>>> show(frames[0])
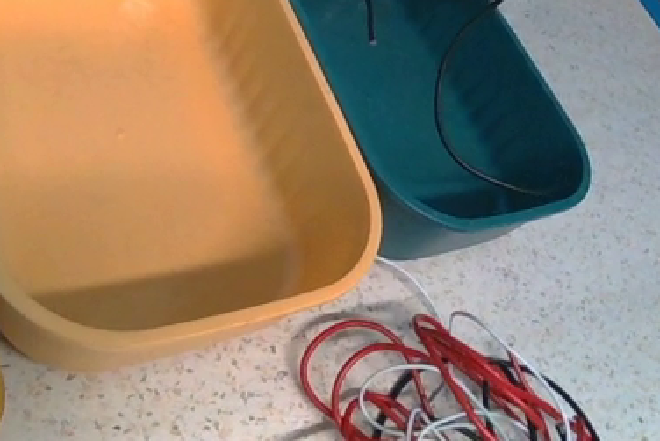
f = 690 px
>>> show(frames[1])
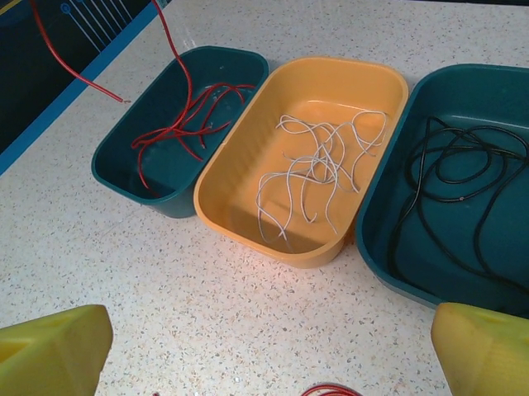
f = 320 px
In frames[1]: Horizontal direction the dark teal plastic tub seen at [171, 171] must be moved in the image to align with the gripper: right.
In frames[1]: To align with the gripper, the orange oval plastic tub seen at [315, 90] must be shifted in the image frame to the left.
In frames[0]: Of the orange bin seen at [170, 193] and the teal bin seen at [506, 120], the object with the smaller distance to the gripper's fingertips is the orange bin.
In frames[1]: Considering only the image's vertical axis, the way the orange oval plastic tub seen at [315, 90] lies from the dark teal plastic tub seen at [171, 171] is up.
